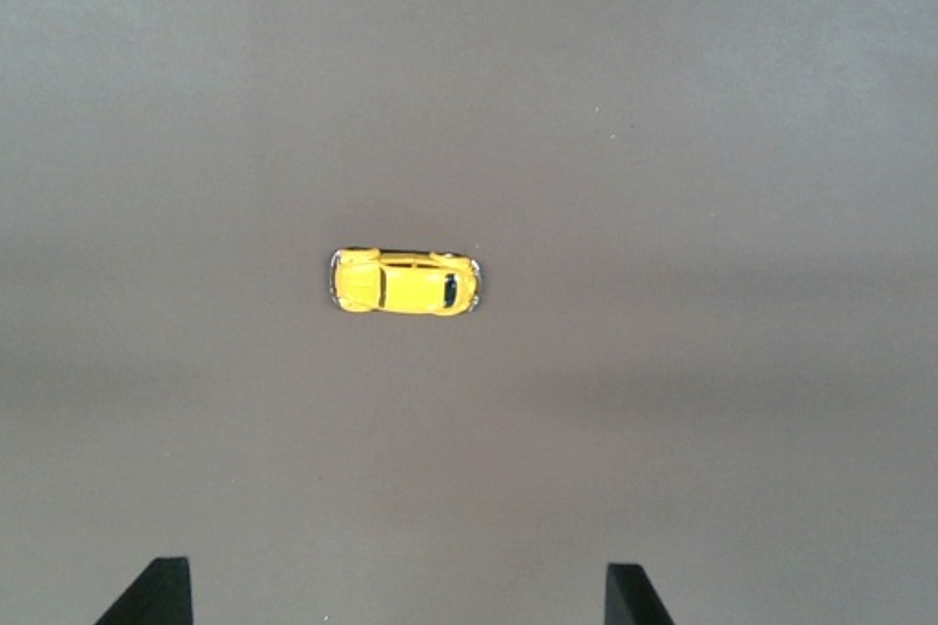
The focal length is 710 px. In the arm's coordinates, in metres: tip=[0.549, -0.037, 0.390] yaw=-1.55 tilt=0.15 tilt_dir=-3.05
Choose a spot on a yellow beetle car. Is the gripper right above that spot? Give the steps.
Yellow beetle car: pixel (423, 283)
Going straight down, the gripper lands at: (424, 272)
Error right in the image ≈ -0.001 m
Error up in the image ≈ -0.008 m
Image right, in the arm's axes = (cos(yaw), sin(yaw)) = (cos(-1.55), sin(-1.55)) = (0.021, -1.000)
Image up, in the arm's axes = (-sin(yaw), cos(yaw)) = (1.000, 0.021)
Move = error right · image right + error up · image up = -0.001 · (0.021, -1.000) + (-0.008) · (1.000, 0.021) = (-0.008, 0.001) m
Target = tip + move = (0.549, -0.037) + (-0.008, 0.001) = (0.541, -0.036) m
Length of the move = √((-0.008)² + 0.001²) = 0.008 m
Lined up (within 0.02 m)? 0.008 < 0.02, so yes
